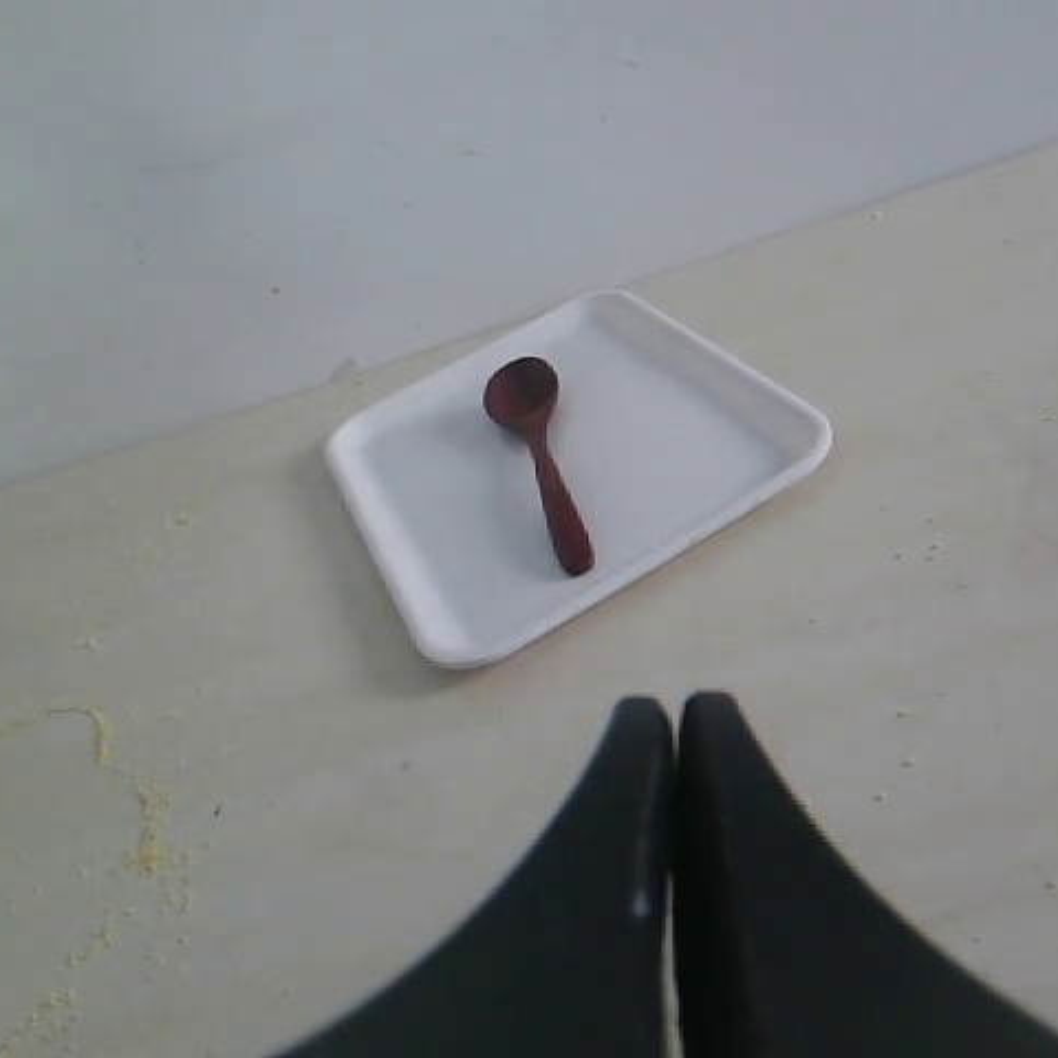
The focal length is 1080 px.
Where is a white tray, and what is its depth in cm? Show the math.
Location: (673, 439)
Opposite edges: (377, 564), (743, 364)
Apparent size = sqrt((743 - 377)^2 + (564 - 364)^2) = 417 px
Real size: about 19.9 cm
Distance from the camera = focal length * real size / apparent size = 1080 * 19.9 / 417 = 51.5 cm
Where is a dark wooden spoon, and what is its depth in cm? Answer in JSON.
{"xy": [521, 391], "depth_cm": 57.8}
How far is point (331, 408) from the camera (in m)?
0.669
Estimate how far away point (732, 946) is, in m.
0.072
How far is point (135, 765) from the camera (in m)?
0.445
